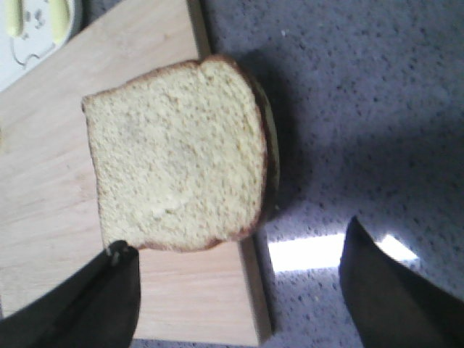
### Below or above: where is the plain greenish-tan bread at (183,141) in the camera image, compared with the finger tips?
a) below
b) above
b)

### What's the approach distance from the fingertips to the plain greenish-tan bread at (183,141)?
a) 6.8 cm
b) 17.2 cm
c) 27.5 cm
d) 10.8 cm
d)

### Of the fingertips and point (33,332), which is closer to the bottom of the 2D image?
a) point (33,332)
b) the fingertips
a)

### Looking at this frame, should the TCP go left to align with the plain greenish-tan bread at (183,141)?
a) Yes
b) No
a)

